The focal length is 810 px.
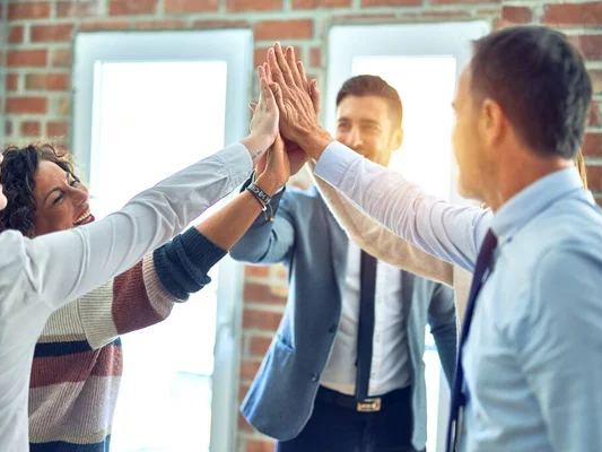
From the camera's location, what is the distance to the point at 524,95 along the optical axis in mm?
1030

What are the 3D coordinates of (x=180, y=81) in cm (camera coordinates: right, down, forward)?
(-40, -47, 266)

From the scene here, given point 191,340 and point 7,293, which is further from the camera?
point 191,340

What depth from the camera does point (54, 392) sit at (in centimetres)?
145

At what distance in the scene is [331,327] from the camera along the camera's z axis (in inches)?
81.6

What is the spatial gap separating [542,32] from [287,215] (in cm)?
118

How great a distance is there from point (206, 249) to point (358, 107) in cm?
81

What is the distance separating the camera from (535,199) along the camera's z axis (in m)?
1.04

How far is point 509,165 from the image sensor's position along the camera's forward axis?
108 cm

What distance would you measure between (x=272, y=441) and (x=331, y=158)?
1.22 metres

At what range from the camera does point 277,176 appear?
5.34 feet

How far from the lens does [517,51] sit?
104cm

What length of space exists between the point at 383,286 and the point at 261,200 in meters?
0.64

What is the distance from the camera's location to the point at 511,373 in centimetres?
97

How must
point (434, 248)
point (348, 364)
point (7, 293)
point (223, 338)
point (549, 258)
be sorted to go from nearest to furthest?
point (549, 258) → point (7, 293) → point (434, 248) → point (348, 364) → point (223, 338)

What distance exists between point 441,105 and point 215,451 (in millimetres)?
1285

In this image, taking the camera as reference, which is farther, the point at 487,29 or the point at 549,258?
the point at 487,29

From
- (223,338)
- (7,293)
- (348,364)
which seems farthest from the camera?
(223,338)

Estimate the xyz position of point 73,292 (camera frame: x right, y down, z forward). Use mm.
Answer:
(-327, 95, 1173)

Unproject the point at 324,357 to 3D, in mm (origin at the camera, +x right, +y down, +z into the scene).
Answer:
(60, 333, 2056)

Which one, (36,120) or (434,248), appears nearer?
(434,248)

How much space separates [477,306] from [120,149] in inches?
74.4

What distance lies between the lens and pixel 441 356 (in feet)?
7.24
